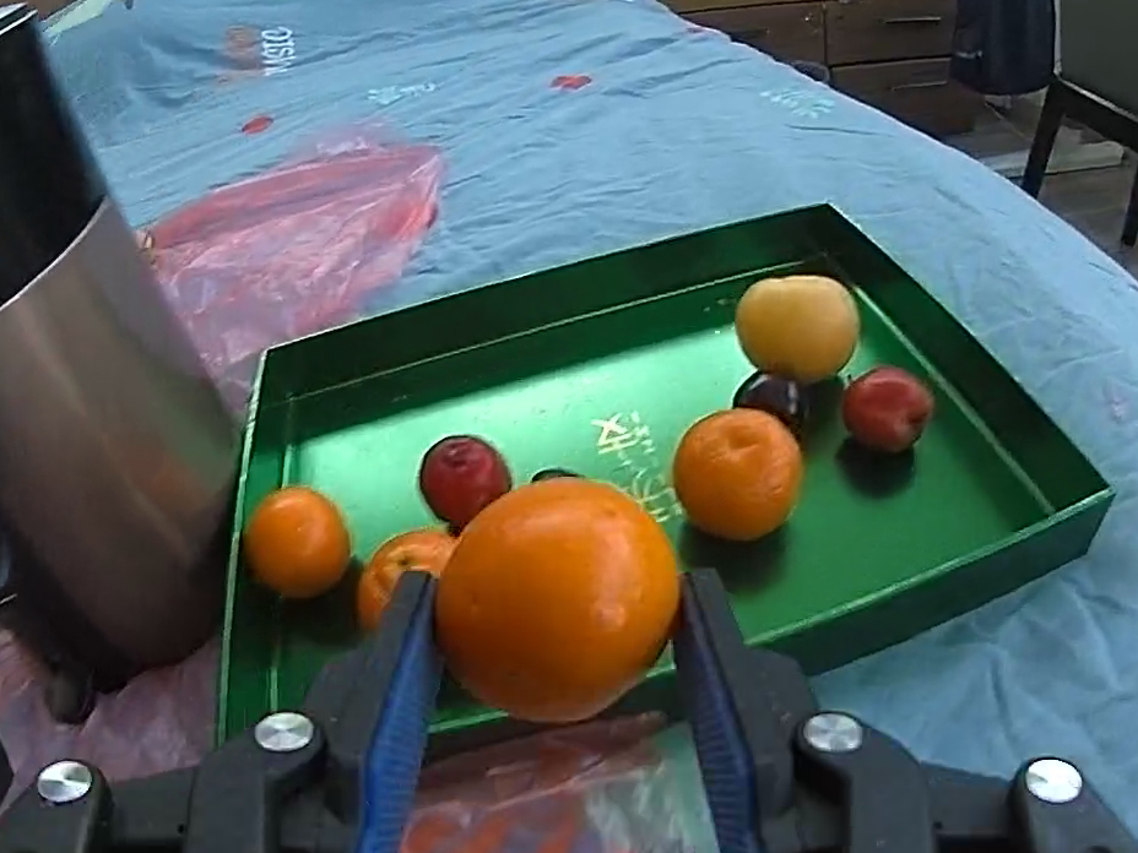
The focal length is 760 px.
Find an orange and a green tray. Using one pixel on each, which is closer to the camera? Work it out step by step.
Orange: pixel (561, 586), depth ~ 10.2 cm
Green tray: pixel (588, 370), depth ~ 34.7 cm
Compare the depths: 10.2 < 34.7
Closer: orange
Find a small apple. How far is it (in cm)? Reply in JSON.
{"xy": [887, 403], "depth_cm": 26.1}
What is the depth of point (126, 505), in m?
0.231
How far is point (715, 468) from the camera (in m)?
0.243
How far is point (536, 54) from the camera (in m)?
0.806
